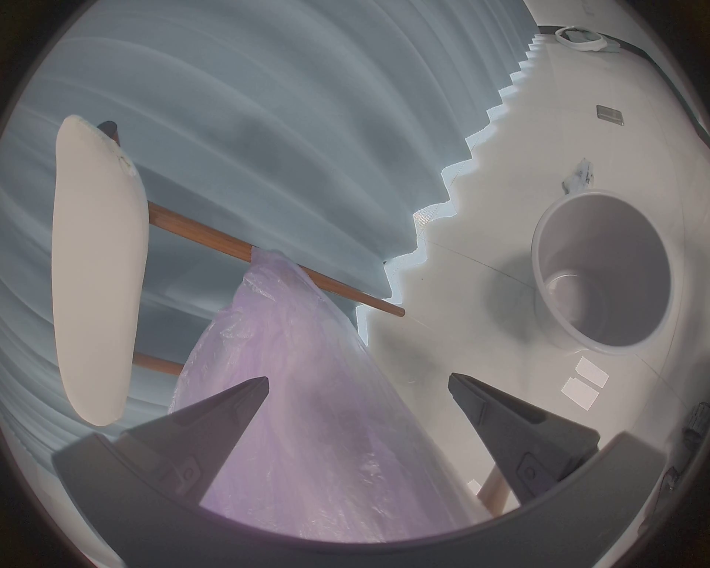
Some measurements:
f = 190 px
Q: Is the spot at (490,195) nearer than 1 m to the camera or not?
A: Yes.
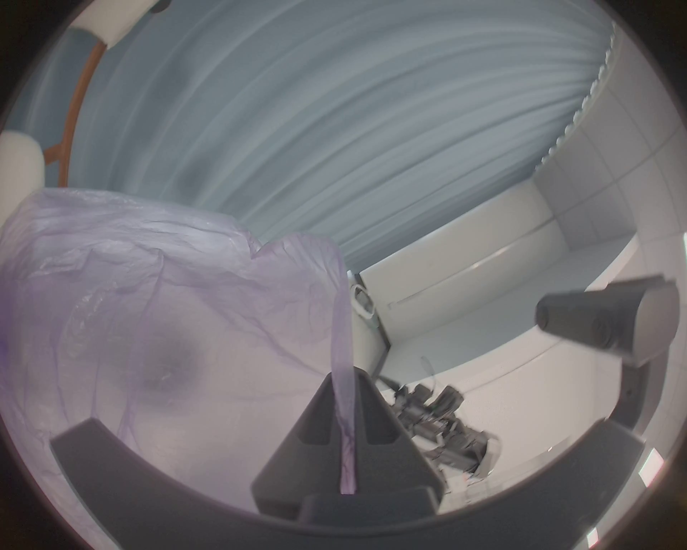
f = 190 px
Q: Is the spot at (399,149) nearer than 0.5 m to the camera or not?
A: No.
